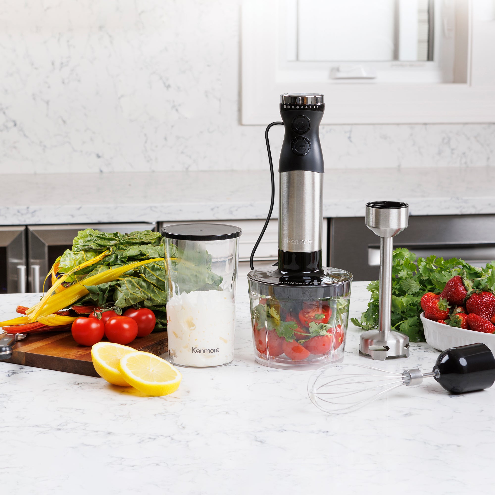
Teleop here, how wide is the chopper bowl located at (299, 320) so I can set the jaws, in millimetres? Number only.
131
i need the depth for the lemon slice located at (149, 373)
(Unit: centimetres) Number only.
114.1
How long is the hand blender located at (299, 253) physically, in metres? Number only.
0.368
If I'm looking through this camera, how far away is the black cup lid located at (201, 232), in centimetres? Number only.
121.3
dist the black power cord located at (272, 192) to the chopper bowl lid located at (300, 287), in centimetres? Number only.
16.9
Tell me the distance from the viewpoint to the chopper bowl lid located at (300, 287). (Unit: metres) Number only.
1.192
